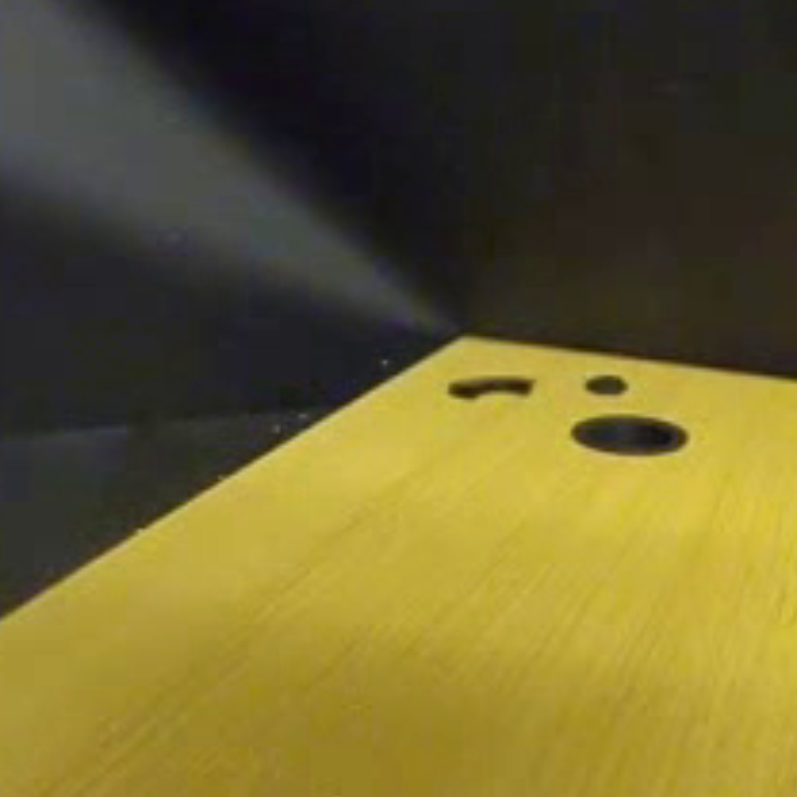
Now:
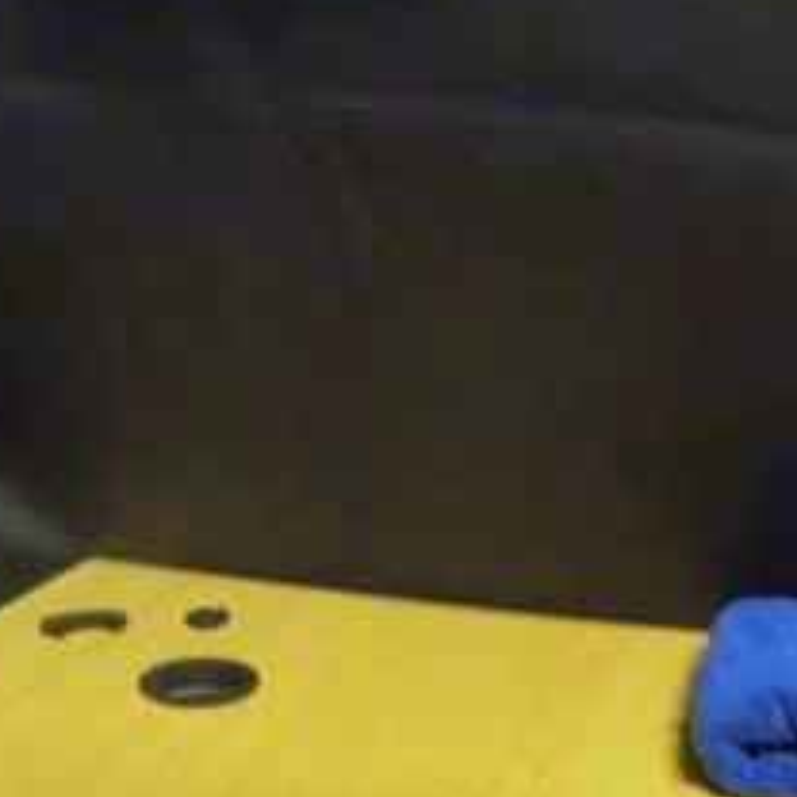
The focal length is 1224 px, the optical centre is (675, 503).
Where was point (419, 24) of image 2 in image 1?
out of view
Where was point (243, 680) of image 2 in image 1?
[670, 435]
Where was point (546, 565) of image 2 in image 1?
out of view
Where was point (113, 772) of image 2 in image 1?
[597, 504]
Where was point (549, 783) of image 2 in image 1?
out of view
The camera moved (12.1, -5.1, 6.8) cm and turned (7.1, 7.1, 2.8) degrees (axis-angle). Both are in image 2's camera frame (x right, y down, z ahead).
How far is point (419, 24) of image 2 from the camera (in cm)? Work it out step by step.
Match in image 1: out of view, so can't triangulate
Estimated depth ≈ 45.5 cm
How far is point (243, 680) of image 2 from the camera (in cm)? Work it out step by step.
Match in image 1: (670, 435)
Lens distortion: too large to triangulate
Estimated depth ≈ 51.7 cm
